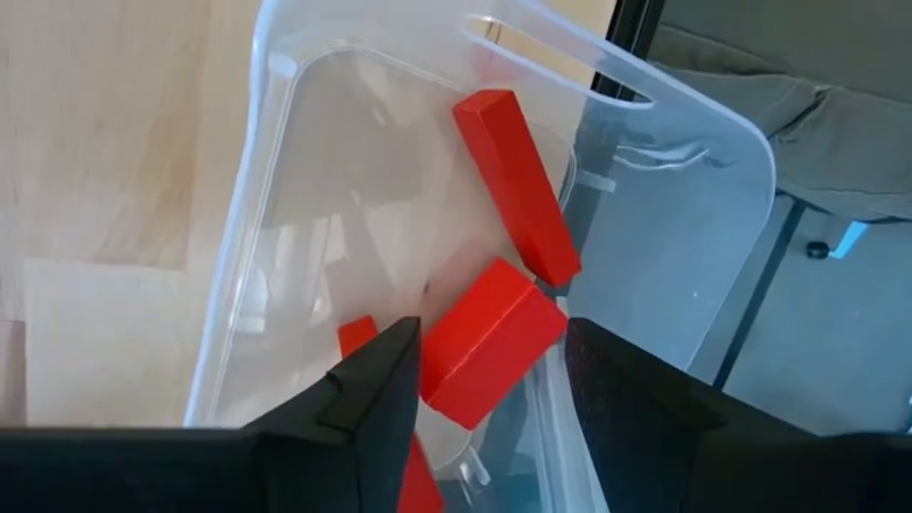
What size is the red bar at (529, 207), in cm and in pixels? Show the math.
Actual size ≈ 7.8 cm
Edges: (478, 91), (563, 284)
Apparent size = √((563 − 478)² + (284 − 91)²) = 211 px
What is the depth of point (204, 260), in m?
0.161
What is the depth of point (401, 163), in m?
0.172
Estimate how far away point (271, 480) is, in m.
0.036
